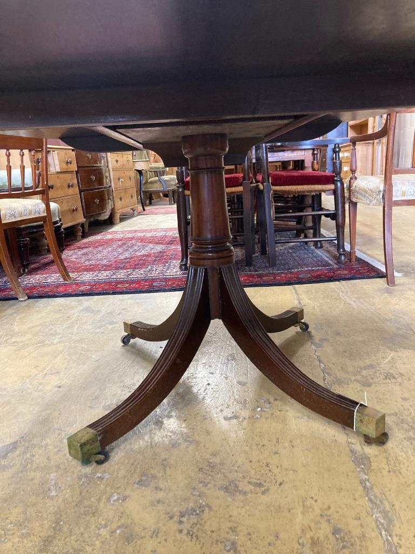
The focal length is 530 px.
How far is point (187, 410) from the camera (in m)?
1.26
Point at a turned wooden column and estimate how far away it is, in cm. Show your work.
Location: (208, 200)
Opposite edges: (204, 135), (212, 266)
Span in the image = sqrt((212 - 204)^2 + (266 - 135)^2) = 131 px
True span ≈ 30.9 cm
Depth = focal length * true span / span in the image = 530 * 30.9 / 131 = 125.0 cm
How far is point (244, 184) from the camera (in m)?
2.52
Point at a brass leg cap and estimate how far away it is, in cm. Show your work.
Location: (84, 444)
Opposite edges: (78, 460), (89, 428)
Span in the image = sqrt((89 - 78)^2 + (460 - 428)^2) = 34 px
True span ≈ 7.0 cm
Depth = focal length * true span / span in the image = 530 * 7.0 / 34 = 109.1 cm
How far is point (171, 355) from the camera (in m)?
1.24
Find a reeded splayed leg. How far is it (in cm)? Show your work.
Location: (155, 377)
Opposite edges: (86, 462), (207, 282)
Span in the image = sqrt((207 - 86)^2 + (462 - 282)^2) = 217 px
True span ≈ 49.7 cm
Depth = focal length * true span / span in the image = 530 * 49.7 / 217 = 121.4 cm
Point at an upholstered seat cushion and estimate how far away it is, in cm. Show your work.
Location: (299, 178)
Opposite edges: (256, 178), (333, 178)
Span in the image = 333 - 256 = 77 px
True span ≈ 36.4 cm
Depth = focal length * true span / span in the image = 530 * 36.4 / 77 = 250.5 cm
